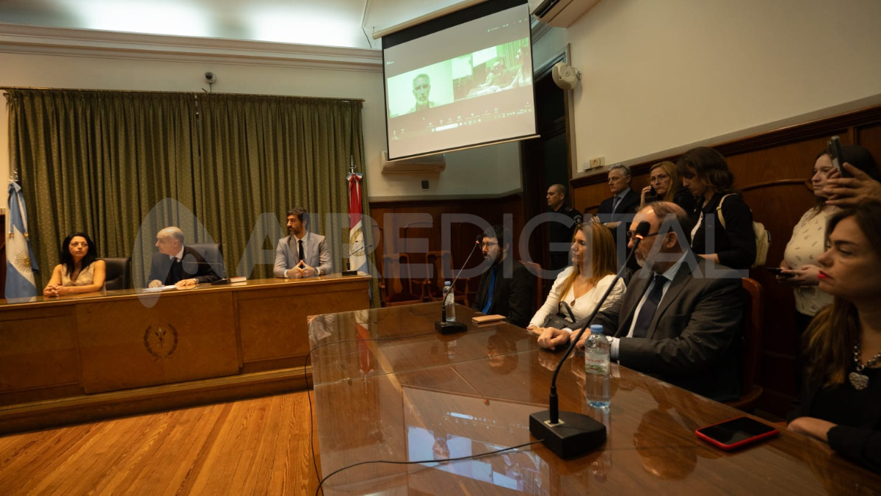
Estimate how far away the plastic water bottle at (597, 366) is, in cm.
108.5
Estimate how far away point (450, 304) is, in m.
2.127
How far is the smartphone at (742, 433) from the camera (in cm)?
82.4
